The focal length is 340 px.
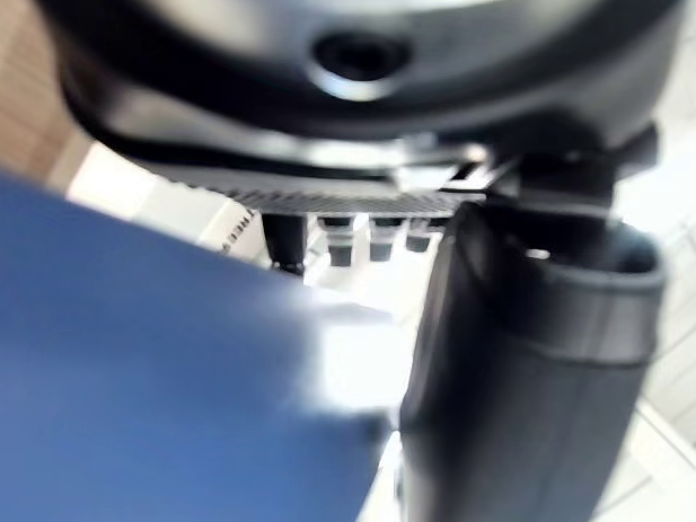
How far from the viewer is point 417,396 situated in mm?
66

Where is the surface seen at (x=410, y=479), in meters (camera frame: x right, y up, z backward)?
(0.014, -0.050, -0.073)

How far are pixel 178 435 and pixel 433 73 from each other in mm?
80

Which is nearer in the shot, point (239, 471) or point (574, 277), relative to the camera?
point (574, 277)

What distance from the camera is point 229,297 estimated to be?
79 millimetres

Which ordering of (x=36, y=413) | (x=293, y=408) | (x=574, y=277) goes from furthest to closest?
(x=293, y=408)
(x=36, y=413)
(x=574, y=277)

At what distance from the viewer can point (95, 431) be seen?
6.5 centimetres

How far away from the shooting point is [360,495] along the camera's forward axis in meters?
0.094

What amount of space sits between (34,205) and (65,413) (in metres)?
0.040

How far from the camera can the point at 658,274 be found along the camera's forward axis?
42 mm

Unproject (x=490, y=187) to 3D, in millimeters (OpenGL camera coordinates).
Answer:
(24, 12, -57)

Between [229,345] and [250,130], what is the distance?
0.049 m

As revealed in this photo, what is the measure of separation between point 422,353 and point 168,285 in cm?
5.6

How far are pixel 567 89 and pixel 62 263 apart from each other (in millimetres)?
91

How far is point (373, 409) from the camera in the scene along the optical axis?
96 millimetres

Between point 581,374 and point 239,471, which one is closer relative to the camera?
point 581,374

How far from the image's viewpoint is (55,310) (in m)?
0.066

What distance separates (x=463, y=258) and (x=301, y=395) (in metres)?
0.055

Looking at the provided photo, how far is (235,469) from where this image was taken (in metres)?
0.076

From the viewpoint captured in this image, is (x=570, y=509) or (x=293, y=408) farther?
(x=293, y=408)

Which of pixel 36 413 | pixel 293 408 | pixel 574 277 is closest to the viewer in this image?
pixel 574 277

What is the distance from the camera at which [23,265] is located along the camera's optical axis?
65mm

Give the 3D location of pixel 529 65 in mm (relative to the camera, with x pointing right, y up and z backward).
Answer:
(23, 24, -42)
